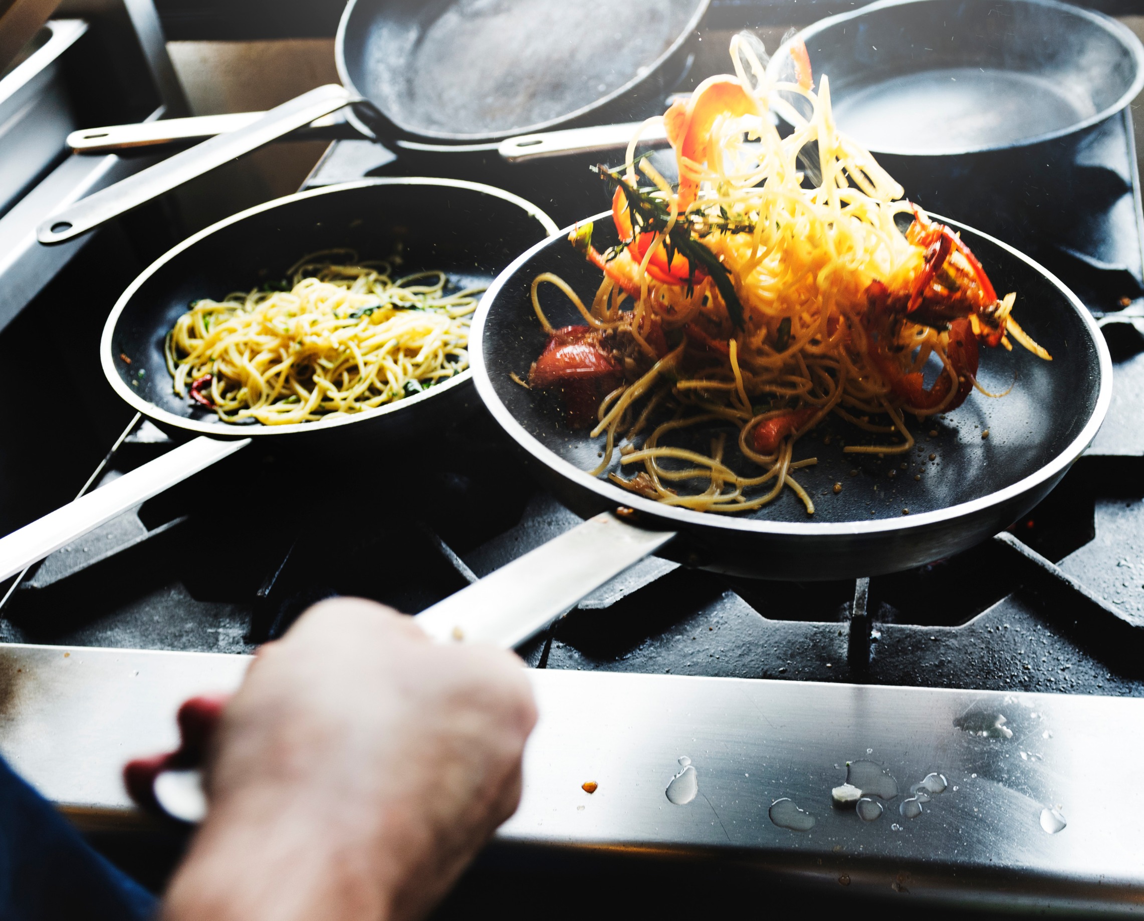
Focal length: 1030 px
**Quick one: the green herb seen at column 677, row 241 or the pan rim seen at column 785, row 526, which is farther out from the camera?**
The green herb, it's more distant.

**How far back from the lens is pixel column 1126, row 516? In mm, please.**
519 millimetres.

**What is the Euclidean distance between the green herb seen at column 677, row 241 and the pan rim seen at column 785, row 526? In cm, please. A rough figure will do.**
Around 17 centimetres, point to point.

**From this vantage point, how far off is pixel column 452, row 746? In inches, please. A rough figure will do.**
Around 11 inches.

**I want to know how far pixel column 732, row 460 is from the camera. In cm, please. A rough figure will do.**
I'd say 50 centimetres.

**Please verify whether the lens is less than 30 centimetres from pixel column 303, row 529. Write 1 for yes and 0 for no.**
0

